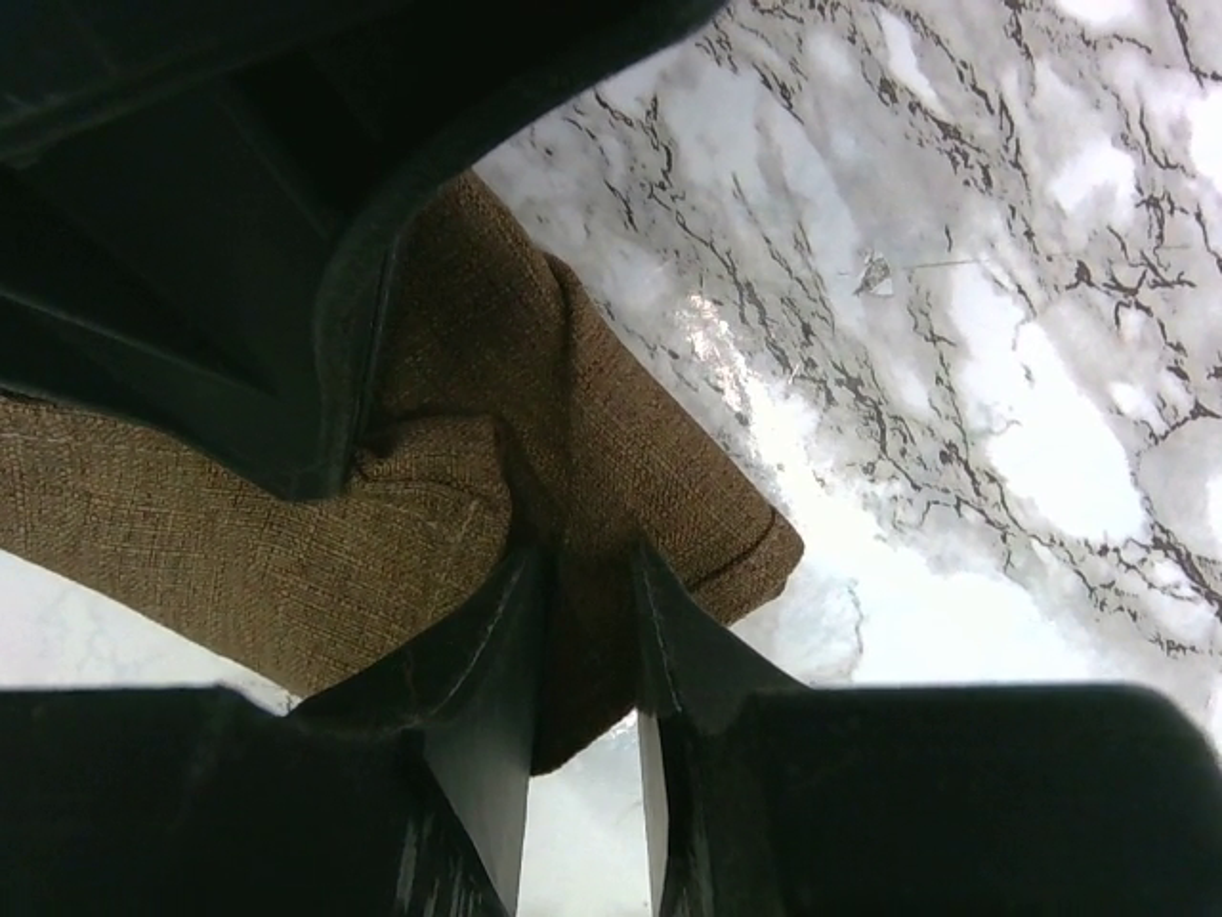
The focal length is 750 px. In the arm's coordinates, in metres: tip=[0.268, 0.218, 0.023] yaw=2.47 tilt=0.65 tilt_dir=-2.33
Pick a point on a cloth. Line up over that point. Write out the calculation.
Cloth: pixel (520, 425)
Going straight down, the gripper lands at: (585, 561)
Error right in the image ≈ -0.011 m
Error up in the image ≈ 0.028 m
Image right, in the arm's axes = (cos(yaw), sin(yaw)) = (cos(2.47), sin(2.47)) = (-0.783, 0.622)
Image up, in the arm's axes = (-sin(yaw), cos(yaw)) = (-0.622, -0.783)
Move = error right × image right + error up × image up = -0.011 × (-0.783, 0.622) + 0.028 × (-0.622, -0.783) = (-0.009, -0.029) m
Target = tip + move = (0.268, 0.218) + (-0.009, -0.029) = (0.259, 0.189) m
Distance to move = √((-0.009)² + (-0.029)²) = 0.030 m
Lined up before moving (within 0.02 m)? 0.030 ≥ 0.02, so no
